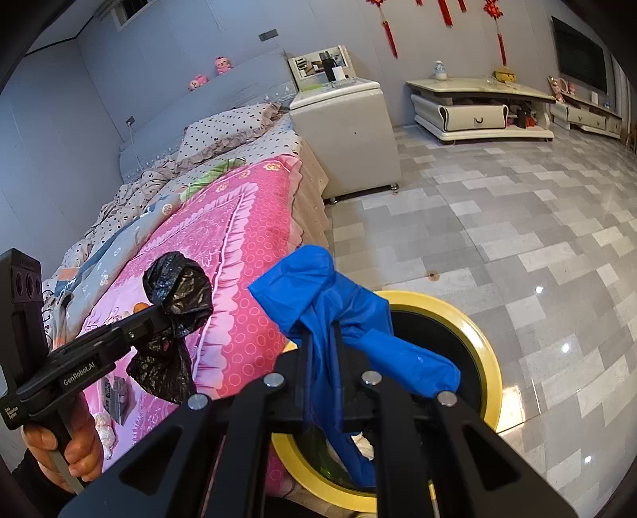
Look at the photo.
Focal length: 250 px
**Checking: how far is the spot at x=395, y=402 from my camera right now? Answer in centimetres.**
6.3 cm.

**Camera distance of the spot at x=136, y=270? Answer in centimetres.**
59.2 cm.

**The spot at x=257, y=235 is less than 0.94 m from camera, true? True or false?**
True.

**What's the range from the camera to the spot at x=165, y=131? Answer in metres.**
1.648 m.

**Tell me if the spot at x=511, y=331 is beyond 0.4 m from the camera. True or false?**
True.

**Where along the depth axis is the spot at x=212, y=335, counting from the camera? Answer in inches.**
11.9 in.

